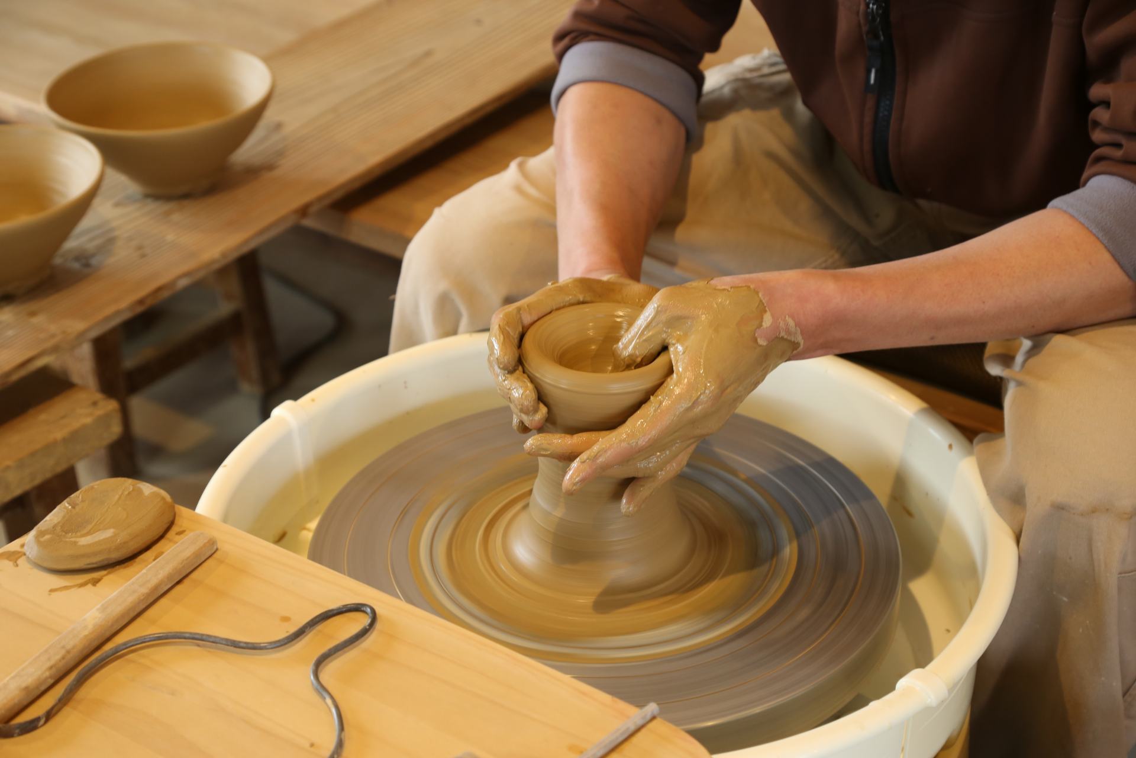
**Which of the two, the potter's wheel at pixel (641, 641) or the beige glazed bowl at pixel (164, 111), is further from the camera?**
the beige glazed bowl

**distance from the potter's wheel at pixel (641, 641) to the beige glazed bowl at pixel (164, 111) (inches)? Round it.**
27 in

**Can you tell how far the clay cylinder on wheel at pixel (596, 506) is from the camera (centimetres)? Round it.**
87 cm

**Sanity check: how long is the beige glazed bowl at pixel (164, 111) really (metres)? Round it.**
0.17 m

